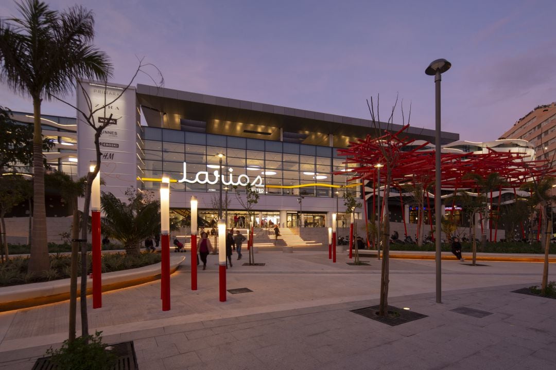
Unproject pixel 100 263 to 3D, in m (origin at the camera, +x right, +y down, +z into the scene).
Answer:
(-3.91, 1.73, 6.81)

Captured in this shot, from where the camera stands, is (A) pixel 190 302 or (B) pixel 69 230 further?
(B) pixel 69 230

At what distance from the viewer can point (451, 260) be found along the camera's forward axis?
18.0 meters

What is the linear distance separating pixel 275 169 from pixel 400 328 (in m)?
40.2

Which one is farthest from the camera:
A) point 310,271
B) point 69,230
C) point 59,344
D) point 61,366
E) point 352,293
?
point 69,230

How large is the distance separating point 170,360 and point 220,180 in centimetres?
1600

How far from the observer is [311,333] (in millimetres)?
5215

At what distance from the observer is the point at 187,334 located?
5160 millimetres

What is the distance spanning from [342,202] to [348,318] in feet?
140

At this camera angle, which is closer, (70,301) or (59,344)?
(70,301)

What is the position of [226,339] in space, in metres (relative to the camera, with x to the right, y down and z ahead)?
(-0.83, 2.47, 4.95)

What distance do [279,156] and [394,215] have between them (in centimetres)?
2998

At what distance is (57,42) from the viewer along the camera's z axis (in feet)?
16.4

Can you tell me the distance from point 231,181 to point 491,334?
3692cm

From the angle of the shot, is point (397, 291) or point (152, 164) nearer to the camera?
point (397, 291)

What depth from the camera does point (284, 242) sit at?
110ft

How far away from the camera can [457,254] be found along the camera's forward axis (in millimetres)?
17078

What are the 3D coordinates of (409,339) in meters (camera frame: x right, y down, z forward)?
(2.11, 2.50, 4.99)

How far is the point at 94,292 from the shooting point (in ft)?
22.4

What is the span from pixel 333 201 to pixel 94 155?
105ft

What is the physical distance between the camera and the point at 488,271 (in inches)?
547

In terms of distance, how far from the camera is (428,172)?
2547cm

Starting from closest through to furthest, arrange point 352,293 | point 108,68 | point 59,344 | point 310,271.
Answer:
point 59,344 → point 108,68 → point 352,293 → point 310,271
